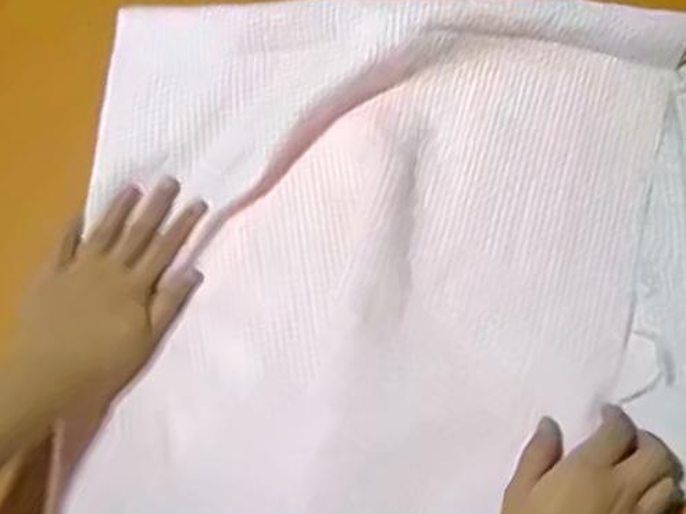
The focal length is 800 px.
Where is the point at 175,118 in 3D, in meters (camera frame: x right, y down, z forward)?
(-0.117, -0.101, 0.594)

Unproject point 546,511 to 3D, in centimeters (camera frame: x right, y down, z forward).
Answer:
(11.3, 13.9, 44.4)

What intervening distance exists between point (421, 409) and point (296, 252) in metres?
0.134

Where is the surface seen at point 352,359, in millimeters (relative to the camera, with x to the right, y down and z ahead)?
(8, 64, 531)

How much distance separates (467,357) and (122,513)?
22.4 cm

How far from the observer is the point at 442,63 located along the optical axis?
56.1cm

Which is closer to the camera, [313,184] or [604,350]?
[604,350]

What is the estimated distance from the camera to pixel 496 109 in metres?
0.559

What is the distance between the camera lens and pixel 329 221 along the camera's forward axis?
0.559 m

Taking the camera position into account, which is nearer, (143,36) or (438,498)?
(438,498)

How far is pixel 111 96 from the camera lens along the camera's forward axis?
61.0 cm

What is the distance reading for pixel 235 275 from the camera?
0.563 m

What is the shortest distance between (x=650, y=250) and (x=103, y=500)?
1.228 ft

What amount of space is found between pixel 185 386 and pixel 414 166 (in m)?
0.207

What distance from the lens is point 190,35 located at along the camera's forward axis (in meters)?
0.594

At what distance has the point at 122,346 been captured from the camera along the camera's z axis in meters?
0.552

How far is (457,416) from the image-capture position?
518 millimetres

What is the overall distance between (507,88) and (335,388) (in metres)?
0.239

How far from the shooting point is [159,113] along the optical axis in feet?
1.960

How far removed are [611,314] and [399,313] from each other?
0.139 m

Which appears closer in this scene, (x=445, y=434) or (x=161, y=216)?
(x=445, y=434)
